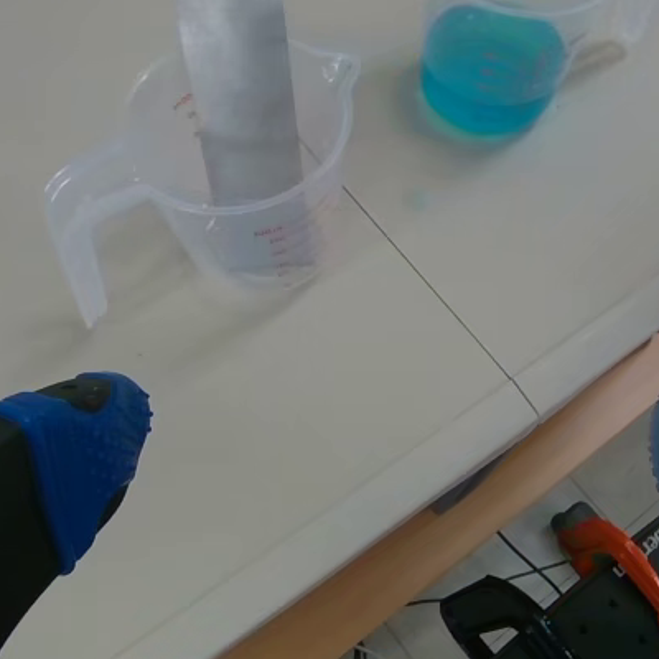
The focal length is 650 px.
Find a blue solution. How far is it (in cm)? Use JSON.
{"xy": [493, 65], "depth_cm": 31.1}
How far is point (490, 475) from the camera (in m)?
0.520
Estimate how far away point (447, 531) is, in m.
0.504
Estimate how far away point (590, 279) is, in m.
0.324
